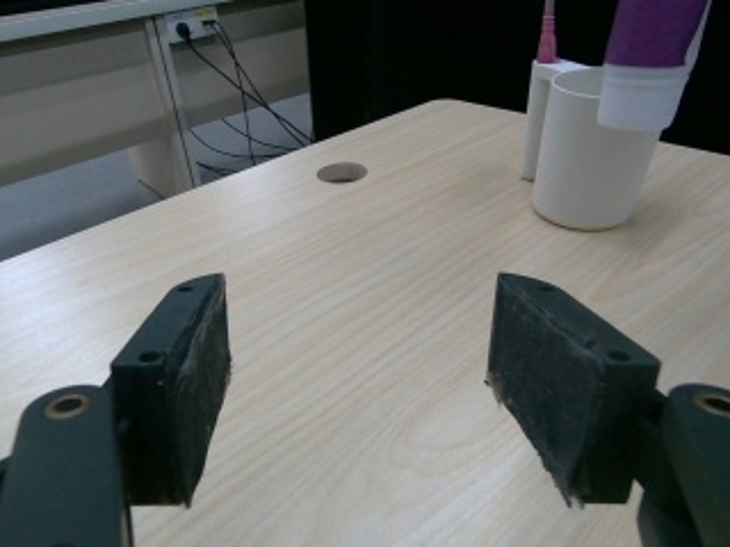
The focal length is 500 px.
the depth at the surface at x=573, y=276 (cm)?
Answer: roughly 33 centimeters
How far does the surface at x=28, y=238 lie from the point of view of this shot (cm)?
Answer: roughly 165 centimeters
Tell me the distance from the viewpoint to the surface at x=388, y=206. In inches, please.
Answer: roughly 17 inches
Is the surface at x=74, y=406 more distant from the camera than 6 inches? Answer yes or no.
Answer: no
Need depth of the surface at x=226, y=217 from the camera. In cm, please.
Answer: roughly 42 centimeters
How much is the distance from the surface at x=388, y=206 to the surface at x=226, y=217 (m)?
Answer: roughly 0.14 meters
